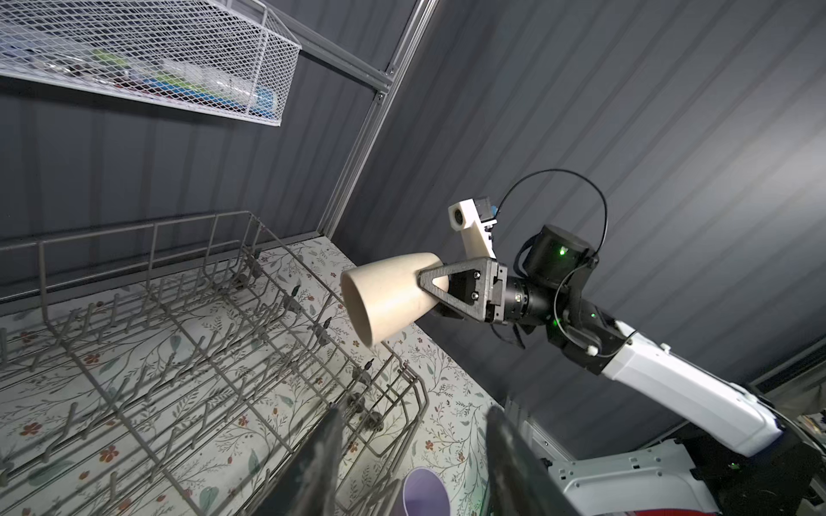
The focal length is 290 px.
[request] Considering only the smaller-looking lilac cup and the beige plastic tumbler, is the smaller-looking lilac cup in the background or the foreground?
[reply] The background
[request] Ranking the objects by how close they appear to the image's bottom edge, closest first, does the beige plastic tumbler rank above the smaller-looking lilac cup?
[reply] No
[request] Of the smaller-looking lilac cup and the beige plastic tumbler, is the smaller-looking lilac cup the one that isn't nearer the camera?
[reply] Yes
